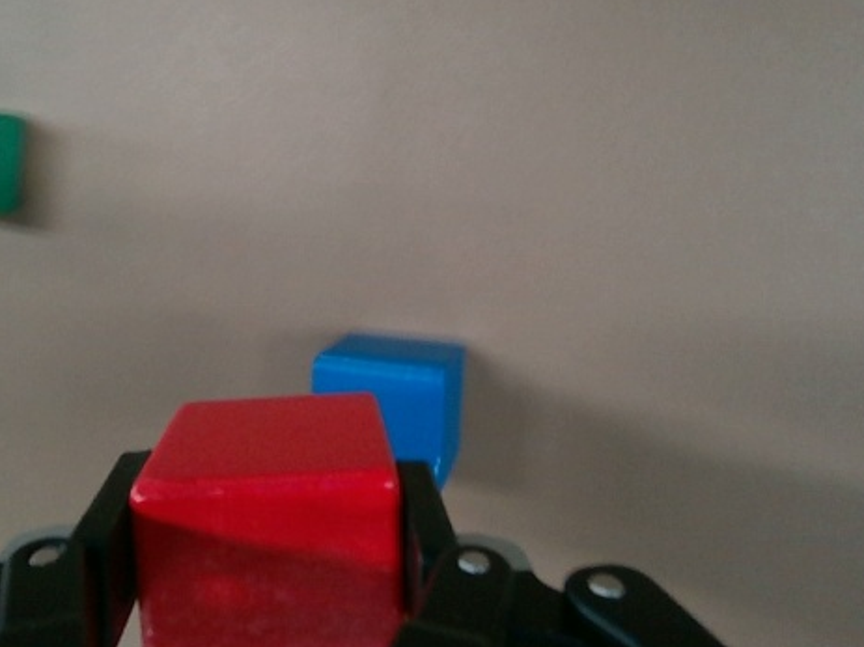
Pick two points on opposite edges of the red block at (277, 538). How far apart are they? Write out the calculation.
Actual size ~ 4.8 cm
Endpoints: (134, 544), (401, 534)
Size in the image = sqrt((401 - 134)**2 + (544 - 534)**2) = 267 px
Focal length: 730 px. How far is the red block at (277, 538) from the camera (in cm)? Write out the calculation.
Distance = focal length * actual size / size in the image = 730 * 4.8 / 267 = 13.1 cm
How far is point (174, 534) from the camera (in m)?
0.13
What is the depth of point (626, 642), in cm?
9.5
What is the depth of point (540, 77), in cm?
28.2
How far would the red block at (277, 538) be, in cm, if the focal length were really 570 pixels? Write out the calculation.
Distance = focal length * actual size / size in the image = 570 * 4.8 / 267 = 10.2 cm
